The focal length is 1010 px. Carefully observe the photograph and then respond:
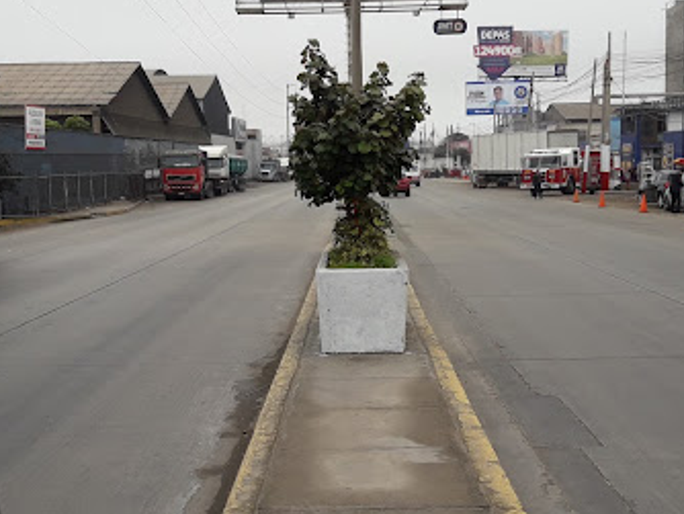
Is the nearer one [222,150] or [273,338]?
[273,338]

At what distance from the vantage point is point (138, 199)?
57.7 meters

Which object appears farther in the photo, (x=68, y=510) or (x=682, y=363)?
(x=682, y=363)

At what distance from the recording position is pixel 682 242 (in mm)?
23362

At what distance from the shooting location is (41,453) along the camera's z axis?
671 cm

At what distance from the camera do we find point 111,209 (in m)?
45.9

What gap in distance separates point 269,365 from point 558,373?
2691mm

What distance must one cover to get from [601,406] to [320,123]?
388cm

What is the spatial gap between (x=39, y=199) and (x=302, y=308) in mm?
30168

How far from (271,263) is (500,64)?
6307 cm

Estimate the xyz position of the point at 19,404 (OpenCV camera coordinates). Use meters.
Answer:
(-2.57, 1.17, 8.04)

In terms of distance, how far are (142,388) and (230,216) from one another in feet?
97.4

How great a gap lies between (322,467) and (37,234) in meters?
25.8

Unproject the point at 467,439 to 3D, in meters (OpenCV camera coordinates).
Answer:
(0.81, 1.17, 6.53)

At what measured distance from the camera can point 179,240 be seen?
83.4ft

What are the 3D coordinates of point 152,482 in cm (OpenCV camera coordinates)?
(-115, 136, 613)

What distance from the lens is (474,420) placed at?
23.0 ft

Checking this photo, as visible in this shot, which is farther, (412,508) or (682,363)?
(682,363)

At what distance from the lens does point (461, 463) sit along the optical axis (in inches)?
235

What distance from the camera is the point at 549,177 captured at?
199 feet

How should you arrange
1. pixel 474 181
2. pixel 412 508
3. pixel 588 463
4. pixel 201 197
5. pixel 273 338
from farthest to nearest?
1. pixel 474 181
2. pixel 201 197
3. pixel 273 338
4. pixel 588 463
5. pixel 412 508

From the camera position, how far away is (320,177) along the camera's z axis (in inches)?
388

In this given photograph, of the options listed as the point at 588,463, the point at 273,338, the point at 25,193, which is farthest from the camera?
the point at 25,193
